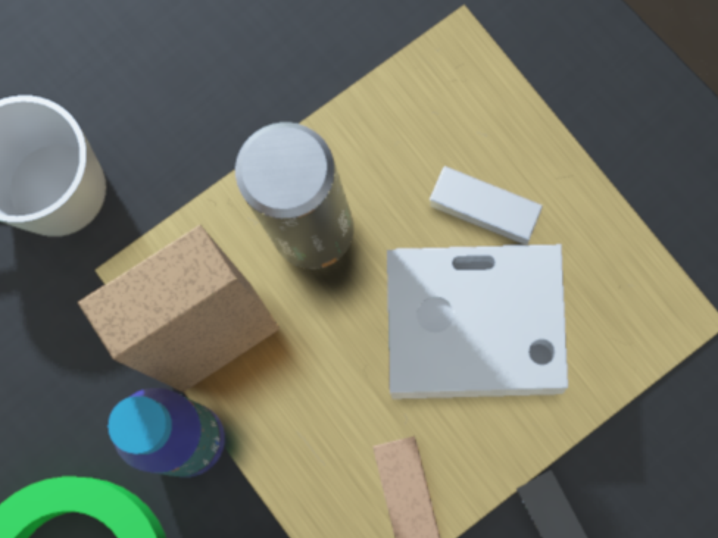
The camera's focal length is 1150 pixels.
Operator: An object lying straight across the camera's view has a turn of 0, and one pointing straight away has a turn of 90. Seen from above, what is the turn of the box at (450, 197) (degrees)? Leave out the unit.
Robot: 23
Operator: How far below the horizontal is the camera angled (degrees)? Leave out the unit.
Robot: 77
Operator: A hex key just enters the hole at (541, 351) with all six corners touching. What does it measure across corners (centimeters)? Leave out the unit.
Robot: 1.6
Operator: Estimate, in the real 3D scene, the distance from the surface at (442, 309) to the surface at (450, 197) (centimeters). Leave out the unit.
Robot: 7.6
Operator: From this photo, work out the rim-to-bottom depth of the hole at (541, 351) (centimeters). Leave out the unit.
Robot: 2.2
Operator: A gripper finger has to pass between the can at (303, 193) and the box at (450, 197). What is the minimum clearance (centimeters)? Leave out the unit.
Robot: 5.0
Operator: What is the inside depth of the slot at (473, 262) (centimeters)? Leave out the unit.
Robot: 1.9
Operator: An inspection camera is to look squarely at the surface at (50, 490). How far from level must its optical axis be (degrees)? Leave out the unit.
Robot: 90
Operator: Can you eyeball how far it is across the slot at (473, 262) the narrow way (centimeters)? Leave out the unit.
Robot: 1.0
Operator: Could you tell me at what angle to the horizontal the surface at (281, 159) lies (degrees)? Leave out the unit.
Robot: 0
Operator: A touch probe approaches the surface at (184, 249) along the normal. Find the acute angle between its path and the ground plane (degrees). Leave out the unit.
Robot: 90
